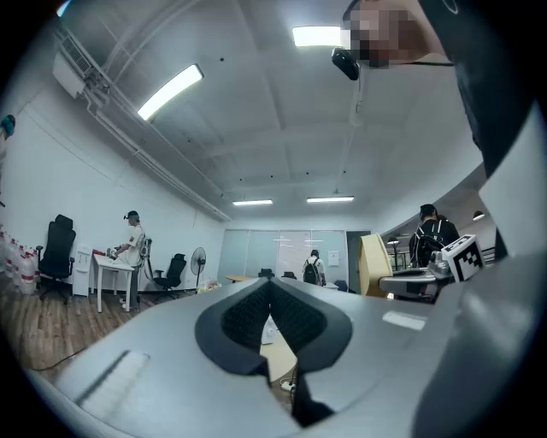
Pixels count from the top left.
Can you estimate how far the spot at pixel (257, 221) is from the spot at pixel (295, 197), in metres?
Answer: My estimate is 1.757 metres.
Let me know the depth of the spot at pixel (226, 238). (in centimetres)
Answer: It's roughly 513.2 centimetres from the lens.
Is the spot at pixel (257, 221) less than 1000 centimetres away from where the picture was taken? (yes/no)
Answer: Yes
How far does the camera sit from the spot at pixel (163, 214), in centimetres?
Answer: Roughly 285.9 centimetres from the viewpoint.
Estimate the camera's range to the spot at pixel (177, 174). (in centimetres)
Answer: Estimated at 323.0 centimetres.
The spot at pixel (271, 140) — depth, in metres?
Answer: Maybe 2.840 metres.
